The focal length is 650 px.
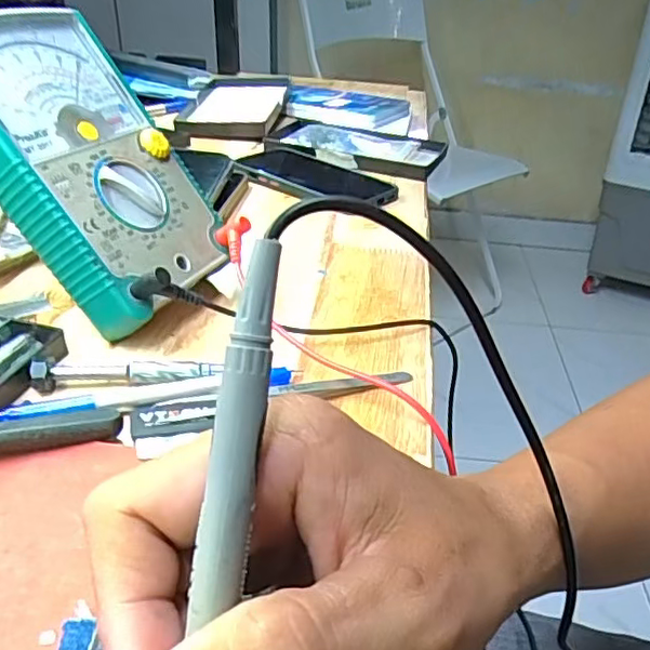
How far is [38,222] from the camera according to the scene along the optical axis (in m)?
0.337

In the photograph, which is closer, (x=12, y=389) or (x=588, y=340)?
(x=12, y=389)

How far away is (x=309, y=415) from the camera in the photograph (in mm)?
151

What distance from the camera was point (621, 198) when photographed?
6.017 ft

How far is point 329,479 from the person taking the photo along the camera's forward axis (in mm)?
144

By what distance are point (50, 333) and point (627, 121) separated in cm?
182.4

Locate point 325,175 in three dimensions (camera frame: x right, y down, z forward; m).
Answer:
(0.001, -0.139, 0.615)

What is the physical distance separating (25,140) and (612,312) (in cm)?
194.5

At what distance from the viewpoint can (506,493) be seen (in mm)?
199

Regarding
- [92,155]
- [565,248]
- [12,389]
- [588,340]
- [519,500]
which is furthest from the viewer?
[565,248]

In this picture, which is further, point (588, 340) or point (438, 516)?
point (588, 340)

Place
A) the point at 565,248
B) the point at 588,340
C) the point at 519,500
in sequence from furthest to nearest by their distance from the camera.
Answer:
the point at 565,248 → the point at 588,340 → the point at 519,500

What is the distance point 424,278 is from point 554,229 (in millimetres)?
2203

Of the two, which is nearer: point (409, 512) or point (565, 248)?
point (409, 512)

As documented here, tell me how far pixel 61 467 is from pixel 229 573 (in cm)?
16.3

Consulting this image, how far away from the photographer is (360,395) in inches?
12.96

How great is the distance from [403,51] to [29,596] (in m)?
1.941

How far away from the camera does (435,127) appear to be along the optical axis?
1.898 meters

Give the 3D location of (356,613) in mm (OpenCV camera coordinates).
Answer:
(6, 57, 126)

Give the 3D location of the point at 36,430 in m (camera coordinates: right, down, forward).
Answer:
(-0.118, 0.044, 0.273)

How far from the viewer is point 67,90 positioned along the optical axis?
374 millimetres

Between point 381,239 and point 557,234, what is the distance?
213.7 centimetres

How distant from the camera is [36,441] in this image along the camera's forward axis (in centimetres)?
27.4
